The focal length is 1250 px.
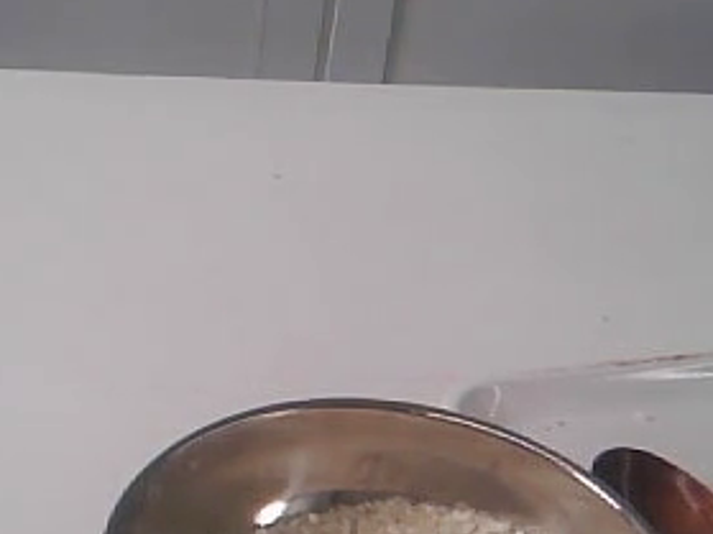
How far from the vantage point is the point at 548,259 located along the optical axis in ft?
1.983

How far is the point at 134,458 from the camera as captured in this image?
435 mm

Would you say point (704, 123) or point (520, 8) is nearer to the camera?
point (704, 123)

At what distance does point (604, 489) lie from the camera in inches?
13.97

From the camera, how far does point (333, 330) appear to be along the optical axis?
1.715 feet

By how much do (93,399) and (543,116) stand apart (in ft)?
1.279

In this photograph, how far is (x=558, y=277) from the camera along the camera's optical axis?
58.8 centimetres

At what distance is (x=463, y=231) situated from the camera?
617 millimetres

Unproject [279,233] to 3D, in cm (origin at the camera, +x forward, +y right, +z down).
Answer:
(59.3, -3.6, -1.6)

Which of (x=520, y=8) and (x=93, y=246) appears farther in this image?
(x=520, y=8)

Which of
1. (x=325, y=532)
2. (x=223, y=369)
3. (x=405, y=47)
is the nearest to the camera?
(x=325, y=532)

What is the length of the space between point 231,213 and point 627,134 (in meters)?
0.266

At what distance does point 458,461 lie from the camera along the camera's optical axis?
38.0cm

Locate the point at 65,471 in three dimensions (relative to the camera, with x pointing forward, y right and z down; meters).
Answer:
(0.421, -0.100, 0.070)

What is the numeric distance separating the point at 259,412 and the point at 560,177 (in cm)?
35.4

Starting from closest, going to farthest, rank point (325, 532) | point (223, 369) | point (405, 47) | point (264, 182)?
point (325, 532) < point (223, 369) < point (264, 182) < point (405, 47)

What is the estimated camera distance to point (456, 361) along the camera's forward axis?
513 millimetres

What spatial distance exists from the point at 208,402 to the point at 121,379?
3.5 centimetres

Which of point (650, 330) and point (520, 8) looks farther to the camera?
point (520, 8)

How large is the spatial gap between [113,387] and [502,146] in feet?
1.042

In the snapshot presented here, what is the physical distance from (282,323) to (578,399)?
0.124 m

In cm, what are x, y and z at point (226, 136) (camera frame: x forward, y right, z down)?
(67.9, -7.0, -7.0)

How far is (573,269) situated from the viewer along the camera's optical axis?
597 mm
